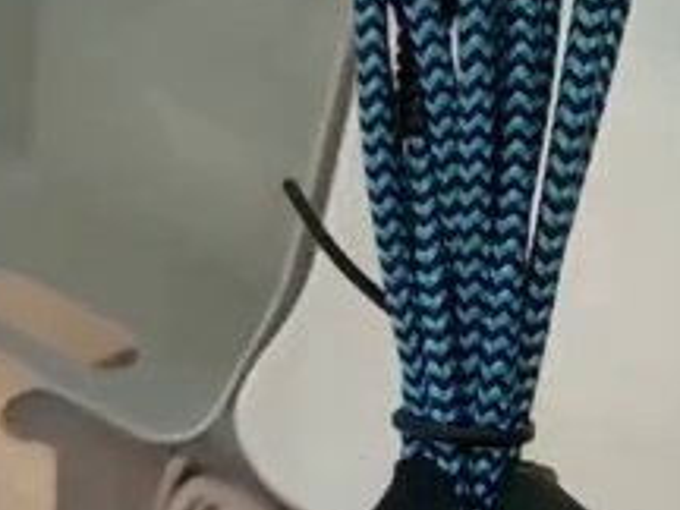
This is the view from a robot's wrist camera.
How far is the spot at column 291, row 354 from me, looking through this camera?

About 10.0 inches from the camera.

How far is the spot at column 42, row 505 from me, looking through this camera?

About 16.6 inches from the camera.

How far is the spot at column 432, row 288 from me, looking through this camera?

About 4.1 inches from the camera.

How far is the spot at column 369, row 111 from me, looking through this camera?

About 4.2 inches from the camera.

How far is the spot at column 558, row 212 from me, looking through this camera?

About 4.1 inches from the camera.

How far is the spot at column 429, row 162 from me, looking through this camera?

About 4.1 inches from the camera.

